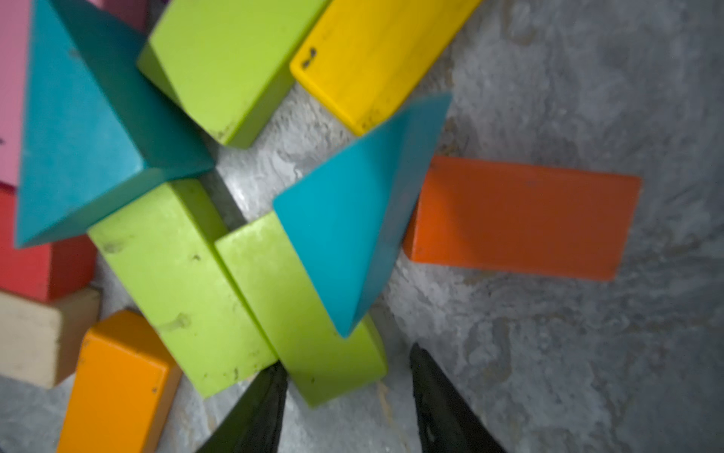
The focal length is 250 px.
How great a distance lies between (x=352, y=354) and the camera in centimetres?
8.2

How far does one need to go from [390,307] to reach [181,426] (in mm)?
93

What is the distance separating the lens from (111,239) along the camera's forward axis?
2.88 inches

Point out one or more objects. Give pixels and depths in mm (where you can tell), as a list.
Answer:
- orange brick [520,219]: 73 mm
- teal wedge [353,219]
- lime green brick [309,310]: 80 mm

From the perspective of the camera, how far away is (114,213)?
2.83 inches

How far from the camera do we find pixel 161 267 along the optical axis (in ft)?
0.25

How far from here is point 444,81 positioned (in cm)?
7.8

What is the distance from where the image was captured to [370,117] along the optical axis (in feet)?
0.23

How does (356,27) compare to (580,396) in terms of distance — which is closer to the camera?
(356,27)

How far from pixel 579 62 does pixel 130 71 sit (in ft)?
0.42

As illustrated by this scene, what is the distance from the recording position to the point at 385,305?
91mm

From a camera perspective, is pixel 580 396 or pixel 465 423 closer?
pixel 465 423

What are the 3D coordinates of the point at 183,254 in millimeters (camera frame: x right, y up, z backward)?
(-49, -9, -74)

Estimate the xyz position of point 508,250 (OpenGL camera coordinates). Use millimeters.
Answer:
(47, -8, -75)

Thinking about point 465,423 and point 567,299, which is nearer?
point 465,423

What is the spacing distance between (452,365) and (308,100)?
0.10 metres

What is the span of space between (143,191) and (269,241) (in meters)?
0.04

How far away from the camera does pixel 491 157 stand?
3.24 inches
